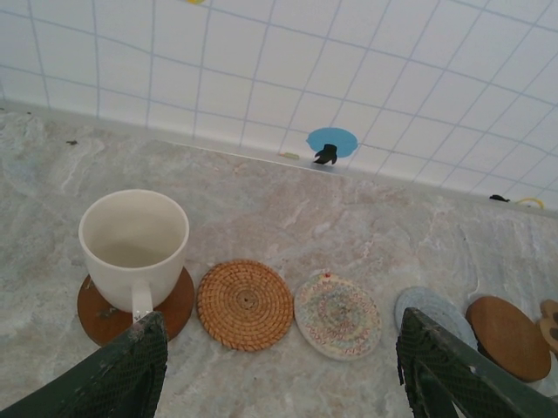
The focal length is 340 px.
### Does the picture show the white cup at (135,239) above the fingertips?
yes

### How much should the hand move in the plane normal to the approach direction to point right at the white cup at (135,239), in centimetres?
13.7 centimetres left / 10.0 centimetres down

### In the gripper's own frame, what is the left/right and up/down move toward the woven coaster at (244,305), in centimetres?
3.9 centimetres left / 18.9 centimetres down

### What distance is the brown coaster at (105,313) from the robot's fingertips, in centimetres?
~28.4 centimetres

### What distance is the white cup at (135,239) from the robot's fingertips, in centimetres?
~26.5 centimetres

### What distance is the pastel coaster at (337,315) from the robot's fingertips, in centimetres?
~31.6 centimetres

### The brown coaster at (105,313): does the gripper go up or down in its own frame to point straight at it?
down

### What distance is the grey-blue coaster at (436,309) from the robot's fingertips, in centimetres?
~40.7 centimetres

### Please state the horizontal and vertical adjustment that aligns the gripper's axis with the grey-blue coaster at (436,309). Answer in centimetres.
20.1 centimetres right / 24.1 centimetres down

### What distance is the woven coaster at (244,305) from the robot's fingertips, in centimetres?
~28.6 centimetres

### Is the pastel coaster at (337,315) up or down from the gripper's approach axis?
down

